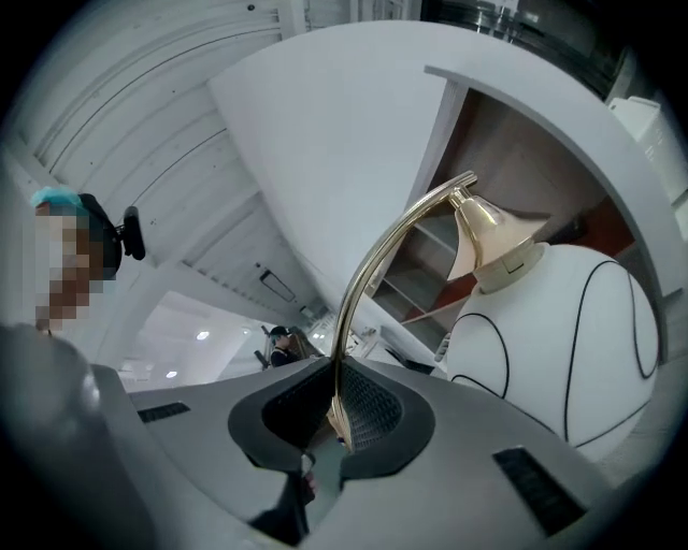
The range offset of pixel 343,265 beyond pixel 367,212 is 2.1 ft.
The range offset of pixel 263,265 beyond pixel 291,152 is 5.3 ft.
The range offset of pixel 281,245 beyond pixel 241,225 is 2.2 ft.
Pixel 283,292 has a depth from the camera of 8.2 ft.
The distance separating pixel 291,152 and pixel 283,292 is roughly 7.2 ft.
